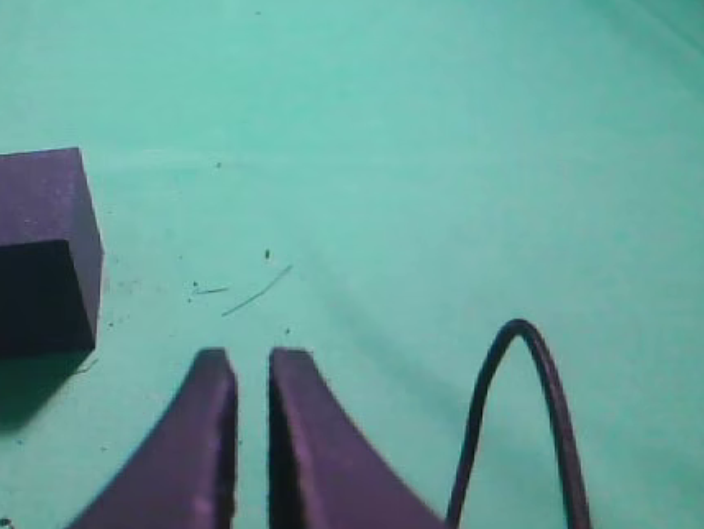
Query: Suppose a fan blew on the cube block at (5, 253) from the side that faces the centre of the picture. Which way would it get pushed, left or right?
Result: left
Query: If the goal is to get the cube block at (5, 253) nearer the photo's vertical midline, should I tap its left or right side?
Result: left
